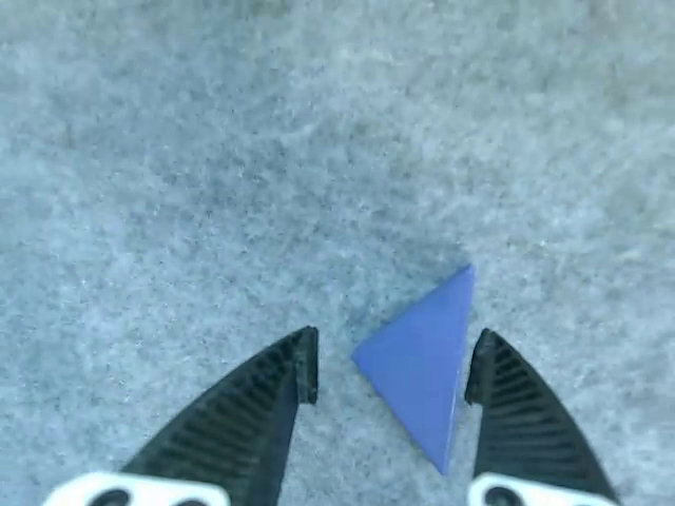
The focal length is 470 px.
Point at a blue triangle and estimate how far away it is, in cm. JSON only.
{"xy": [411, 358], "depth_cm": 14.9}
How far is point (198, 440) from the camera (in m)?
0.09
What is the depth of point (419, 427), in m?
0.15
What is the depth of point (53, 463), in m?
0.19
